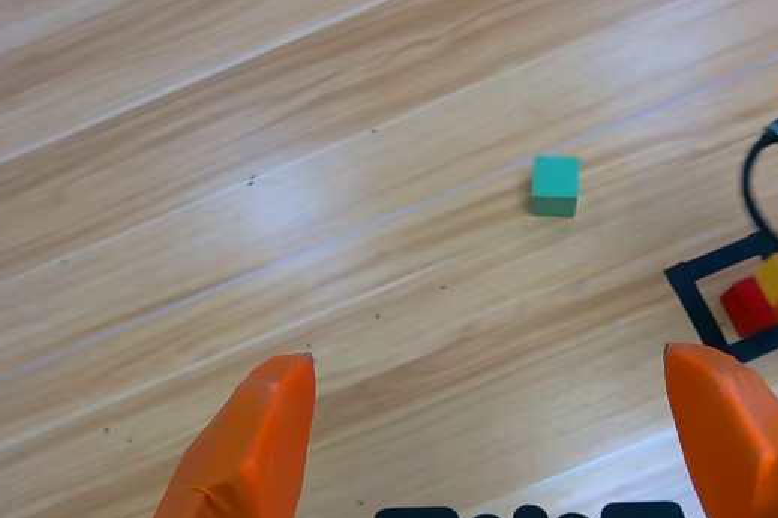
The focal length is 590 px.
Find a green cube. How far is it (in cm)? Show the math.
Pixel: (553, 171)
Endpoints: (556, 156), (556, 216)
Apparent size = 216 − 156 = 60 px
Real size ≈ 5.3 cm
Depth = focal length × real size / apparent size = 590 × 5.3 / 60 = 52.1 cm
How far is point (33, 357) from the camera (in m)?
0.587
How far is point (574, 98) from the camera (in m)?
0.582
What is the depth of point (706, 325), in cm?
51.2
